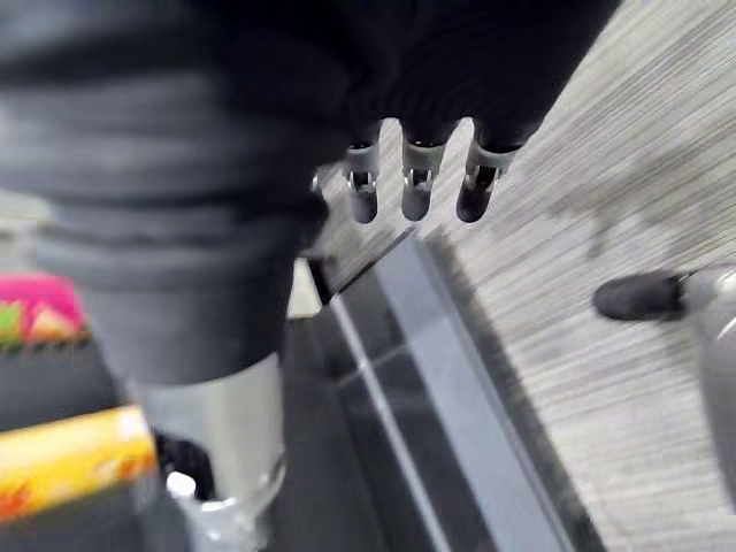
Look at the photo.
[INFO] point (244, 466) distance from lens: 8.5cm
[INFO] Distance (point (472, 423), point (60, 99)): 53.9cm
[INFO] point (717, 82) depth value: 42.8cm
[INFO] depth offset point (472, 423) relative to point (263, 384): 41.7cm
